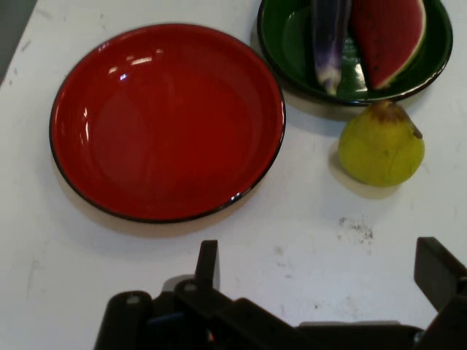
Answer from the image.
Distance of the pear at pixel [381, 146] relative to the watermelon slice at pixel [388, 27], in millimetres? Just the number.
180
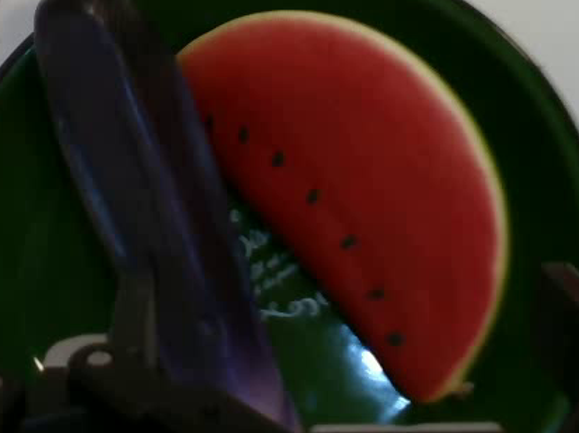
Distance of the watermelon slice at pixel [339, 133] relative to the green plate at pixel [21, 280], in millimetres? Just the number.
125
